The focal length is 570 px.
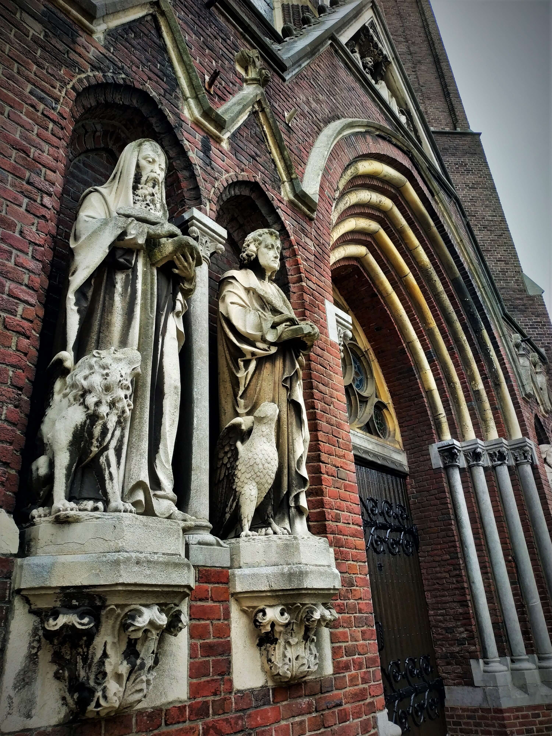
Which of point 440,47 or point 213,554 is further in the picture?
point 440,47

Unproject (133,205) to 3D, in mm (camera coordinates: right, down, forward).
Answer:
(-761, -866, 3057)

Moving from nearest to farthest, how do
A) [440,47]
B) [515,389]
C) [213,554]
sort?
[213,554]
[515,389]
[440,47]

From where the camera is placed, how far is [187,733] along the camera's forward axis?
8.33 feet

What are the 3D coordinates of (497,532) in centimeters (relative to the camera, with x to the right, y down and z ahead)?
(294, 218, 759)

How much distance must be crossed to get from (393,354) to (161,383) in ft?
19.5

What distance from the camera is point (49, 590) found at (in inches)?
83.7

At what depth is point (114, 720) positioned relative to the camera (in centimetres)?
227

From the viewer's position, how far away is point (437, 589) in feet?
23.3

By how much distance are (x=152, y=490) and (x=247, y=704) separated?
1248mm

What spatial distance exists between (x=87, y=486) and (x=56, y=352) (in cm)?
67

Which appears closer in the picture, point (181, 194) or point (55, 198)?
point (55, 198)

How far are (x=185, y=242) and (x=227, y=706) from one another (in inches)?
90.3

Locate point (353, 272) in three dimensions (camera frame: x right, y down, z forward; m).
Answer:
(1.08, -1.32, 7.95)

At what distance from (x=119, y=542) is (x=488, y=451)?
7.09 m

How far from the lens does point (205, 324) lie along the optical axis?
354cm

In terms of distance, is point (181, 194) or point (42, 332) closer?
point (42, 332)

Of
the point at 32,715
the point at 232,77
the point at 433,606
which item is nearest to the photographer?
the point at 32,715

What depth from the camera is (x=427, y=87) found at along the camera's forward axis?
1606 centimetres

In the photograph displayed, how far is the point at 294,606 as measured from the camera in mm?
3053

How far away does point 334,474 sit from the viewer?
4.23m

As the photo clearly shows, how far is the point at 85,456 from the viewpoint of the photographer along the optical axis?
2.34 metres

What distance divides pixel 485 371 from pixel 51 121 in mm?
7345
